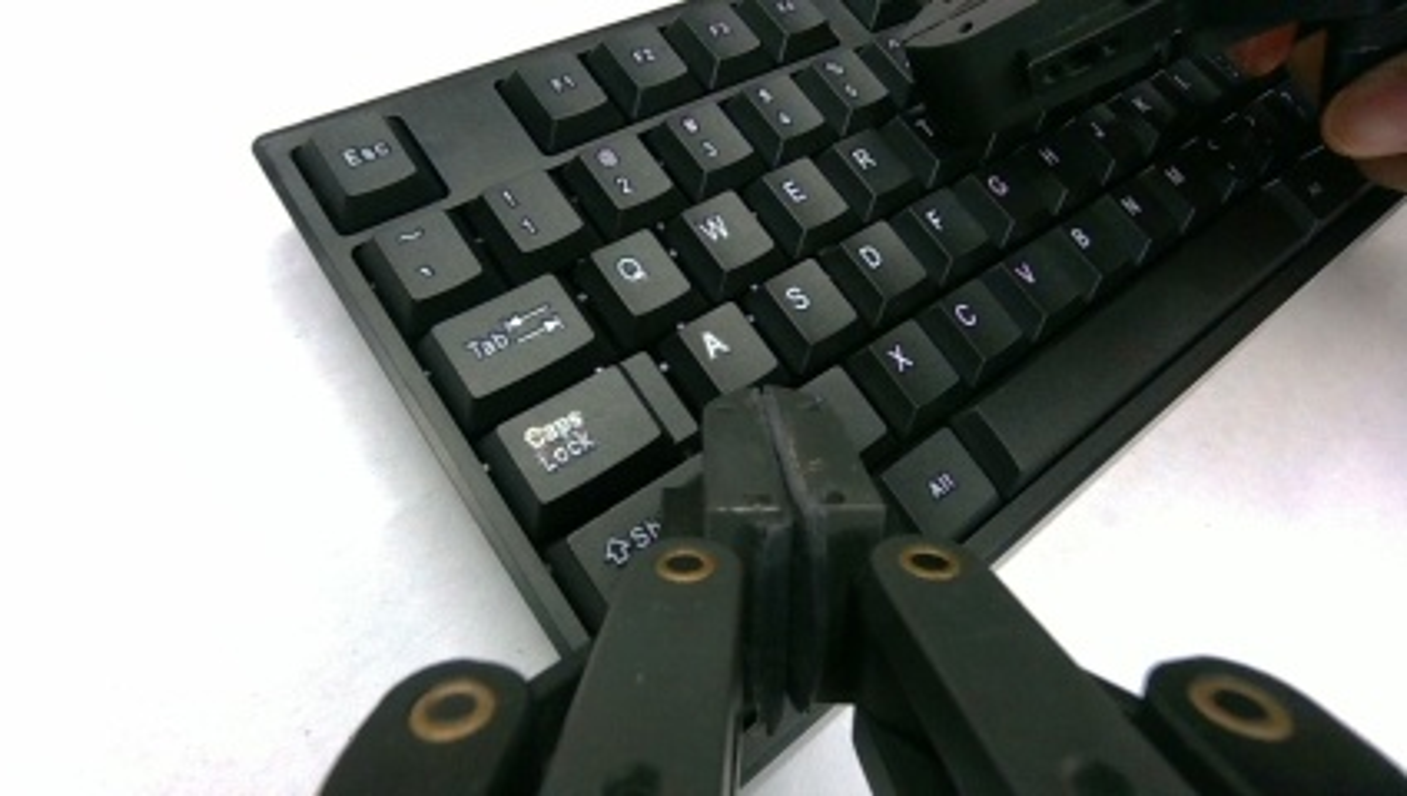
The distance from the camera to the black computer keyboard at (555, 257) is 121 mm.
